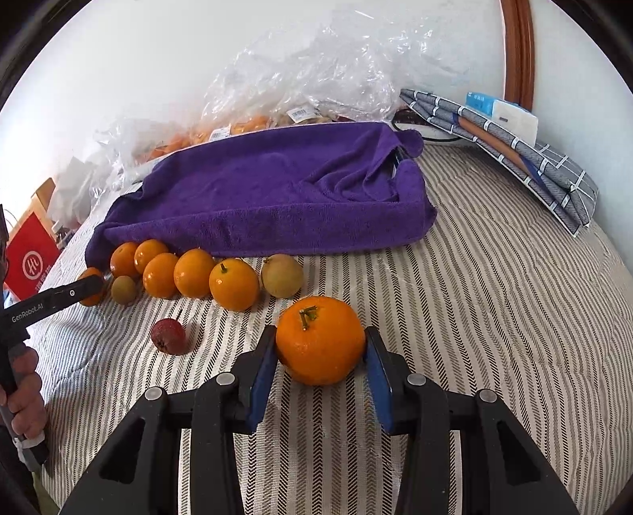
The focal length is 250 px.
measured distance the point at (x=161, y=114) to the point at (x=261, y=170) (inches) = 16.2
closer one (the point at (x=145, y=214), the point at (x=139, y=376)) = point at (x=139, y=376)
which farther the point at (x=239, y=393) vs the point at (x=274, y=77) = point at (x=274, y=77)
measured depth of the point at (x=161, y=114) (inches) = 16.9
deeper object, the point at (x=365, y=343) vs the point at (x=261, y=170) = point at (x=261, y=170)
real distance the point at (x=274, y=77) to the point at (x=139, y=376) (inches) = 19.4
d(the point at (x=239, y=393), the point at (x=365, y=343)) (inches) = 2.4
